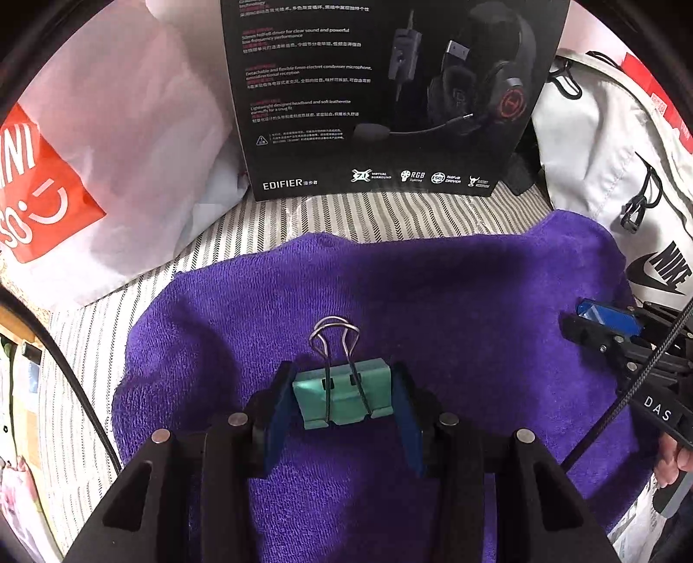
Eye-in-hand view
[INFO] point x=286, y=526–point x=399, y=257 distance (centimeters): 14.2
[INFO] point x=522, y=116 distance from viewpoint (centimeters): 12.7
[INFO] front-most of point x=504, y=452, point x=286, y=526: point x=504, y=452
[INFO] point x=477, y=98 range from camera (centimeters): 12.0
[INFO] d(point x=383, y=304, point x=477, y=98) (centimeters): 15.2
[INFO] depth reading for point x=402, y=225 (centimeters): 18.2
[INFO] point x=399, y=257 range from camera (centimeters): 12.4
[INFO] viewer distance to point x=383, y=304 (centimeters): 13.8
